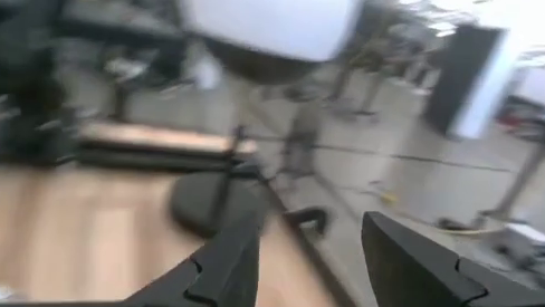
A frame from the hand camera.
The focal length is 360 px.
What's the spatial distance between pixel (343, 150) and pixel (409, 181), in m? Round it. 0.7 meters
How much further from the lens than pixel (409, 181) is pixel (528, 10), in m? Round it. 0.6 meters
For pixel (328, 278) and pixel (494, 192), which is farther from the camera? pixel (494, 192)
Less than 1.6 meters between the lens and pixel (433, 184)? no
